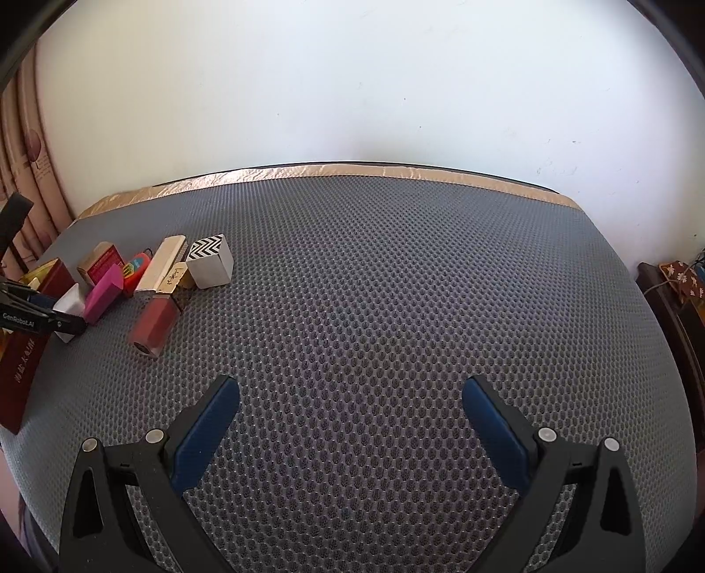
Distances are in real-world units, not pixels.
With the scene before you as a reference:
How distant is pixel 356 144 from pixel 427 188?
159mm

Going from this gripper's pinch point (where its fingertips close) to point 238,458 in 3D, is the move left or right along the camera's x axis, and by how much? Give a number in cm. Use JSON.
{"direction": "left", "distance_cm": 6.2}

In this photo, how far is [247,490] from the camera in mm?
107

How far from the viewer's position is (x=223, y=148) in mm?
412

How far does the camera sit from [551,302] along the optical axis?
18.3 cm

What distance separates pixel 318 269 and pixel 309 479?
15.4cm

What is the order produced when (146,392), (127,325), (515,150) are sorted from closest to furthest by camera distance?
1. (146,392)
2. (127,325)
3. (515,150)

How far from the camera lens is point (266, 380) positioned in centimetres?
15.2

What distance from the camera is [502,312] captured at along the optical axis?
7.03 inches

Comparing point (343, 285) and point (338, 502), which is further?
point (343, 285)

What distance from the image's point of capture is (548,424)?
0.388 ft

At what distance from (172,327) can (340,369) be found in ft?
0.449

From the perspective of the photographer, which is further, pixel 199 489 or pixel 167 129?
pixel 167 129

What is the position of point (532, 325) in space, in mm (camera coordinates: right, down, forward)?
(135, 20, 168)

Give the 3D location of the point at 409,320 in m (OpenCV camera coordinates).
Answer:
(0.040, 0.015, 0.179)

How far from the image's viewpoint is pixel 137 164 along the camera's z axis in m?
0.435

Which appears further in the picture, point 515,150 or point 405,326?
point 515,150

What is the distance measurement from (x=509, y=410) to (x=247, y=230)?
27.1cm

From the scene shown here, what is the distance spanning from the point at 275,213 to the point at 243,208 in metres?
0.052

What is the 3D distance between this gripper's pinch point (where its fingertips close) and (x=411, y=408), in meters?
0.041

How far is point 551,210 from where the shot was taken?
29.0cm

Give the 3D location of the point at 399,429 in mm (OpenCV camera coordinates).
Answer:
(26, 69, 131)

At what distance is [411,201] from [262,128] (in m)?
0.298

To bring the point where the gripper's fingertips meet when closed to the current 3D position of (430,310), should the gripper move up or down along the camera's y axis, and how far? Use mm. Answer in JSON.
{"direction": "up", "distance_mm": 28}

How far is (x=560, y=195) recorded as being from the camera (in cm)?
32.9

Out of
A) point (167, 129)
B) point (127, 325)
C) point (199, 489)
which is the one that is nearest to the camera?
point (199, 489)

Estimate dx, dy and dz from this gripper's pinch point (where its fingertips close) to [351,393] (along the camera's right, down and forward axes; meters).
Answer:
(0.000, 0.016, 0.016)
